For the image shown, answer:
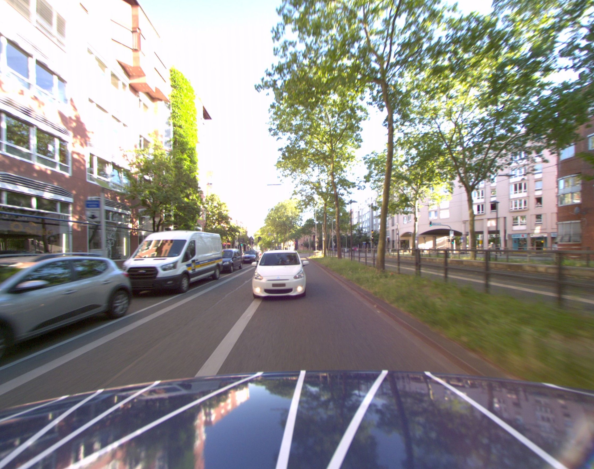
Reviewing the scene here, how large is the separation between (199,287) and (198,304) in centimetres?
352

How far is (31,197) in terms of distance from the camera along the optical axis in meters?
14.7

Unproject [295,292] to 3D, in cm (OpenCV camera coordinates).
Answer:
(-4, 187, 771)

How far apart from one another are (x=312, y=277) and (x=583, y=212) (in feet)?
101

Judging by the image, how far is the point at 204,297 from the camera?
8.56 m

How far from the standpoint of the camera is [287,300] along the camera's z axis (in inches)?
269

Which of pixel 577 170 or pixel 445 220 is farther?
pixel 445 220

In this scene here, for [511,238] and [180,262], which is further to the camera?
[511,238]

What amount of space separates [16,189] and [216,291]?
1100 centimetres

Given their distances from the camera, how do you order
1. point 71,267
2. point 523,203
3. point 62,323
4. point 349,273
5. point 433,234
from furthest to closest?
point 433,234
point 523,203
point 349,273
point 71,267
point 62,323

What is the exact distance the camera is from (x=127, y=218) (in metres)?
19.6

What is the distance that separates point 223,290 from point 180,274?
73.6 inches

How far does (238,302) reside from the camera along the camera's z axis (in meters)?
7.52

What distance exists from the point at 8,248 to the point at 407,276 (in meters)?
35.9

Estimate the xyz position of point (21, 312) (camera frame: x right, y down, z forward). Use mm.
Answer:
(-4189, 1204, 3737)

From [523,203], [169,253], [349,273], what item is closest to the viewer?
[169,253]

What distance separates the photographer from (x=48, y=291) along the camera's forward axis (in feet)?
14.8

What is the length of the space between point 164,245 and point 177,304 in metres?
2.84

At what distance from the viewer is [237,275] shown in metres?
15.4

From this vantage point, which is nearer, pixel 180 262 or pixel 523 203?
pixel 180 262

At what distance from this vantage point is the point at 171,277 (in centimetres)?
874

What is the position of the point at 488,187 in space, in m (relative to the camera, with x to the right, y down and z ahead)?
(34.77, -8.50, 43.67)

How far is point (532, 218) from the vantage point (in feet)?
126
